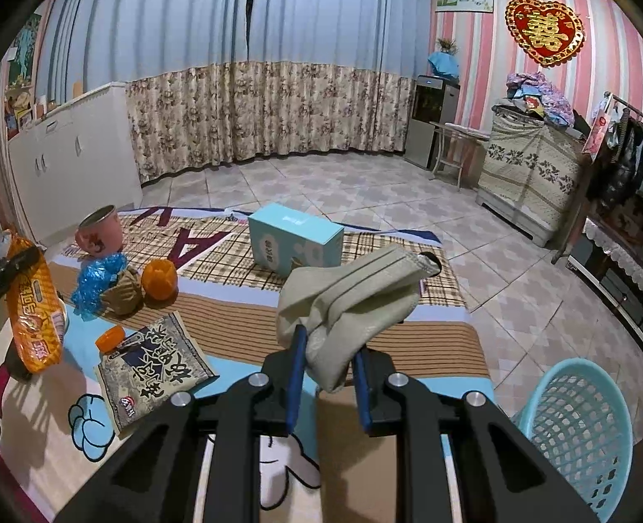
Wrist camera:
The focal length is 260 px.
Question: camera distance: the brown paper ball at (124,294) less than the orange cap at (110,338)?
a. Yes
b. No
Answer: b

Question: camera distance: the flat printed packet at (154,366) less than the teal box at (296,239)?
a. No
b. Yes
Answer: b

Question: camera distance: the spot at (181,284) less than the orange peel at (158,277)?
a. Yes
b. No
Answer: b

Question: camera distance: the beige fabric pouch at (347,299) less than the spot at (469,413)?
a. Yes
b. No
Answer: b

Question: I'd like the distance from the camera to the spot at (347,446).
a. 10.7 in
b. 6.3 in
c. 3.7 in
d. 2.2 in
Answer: b

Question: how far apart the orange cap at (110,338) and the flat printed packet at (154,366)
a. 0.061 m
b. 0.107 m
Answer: a

